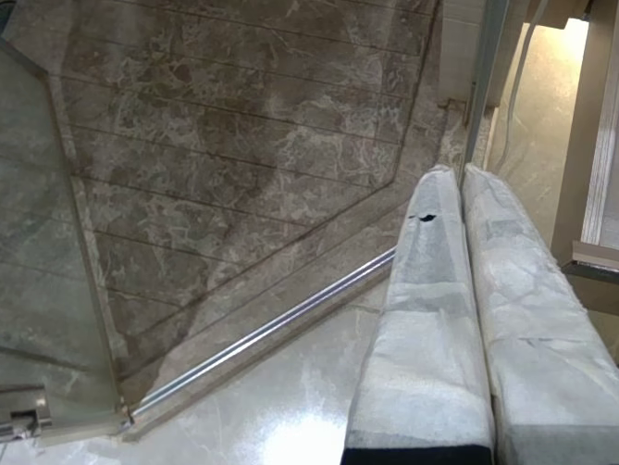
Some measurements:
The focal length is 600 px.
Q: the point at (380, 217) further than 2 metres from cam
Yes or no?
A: no
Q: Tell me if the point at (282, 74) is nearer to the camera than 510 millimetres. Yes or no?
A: no
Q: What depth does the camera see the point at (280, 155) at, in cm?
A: 72.3 centimetres
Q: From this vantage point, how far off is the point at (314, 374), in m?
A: 0.679 metres
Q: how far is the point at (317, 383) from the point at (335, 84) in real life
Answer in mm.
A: 348 millimetres
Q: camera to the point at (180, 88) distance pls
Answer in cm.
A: 75.1 centimetres
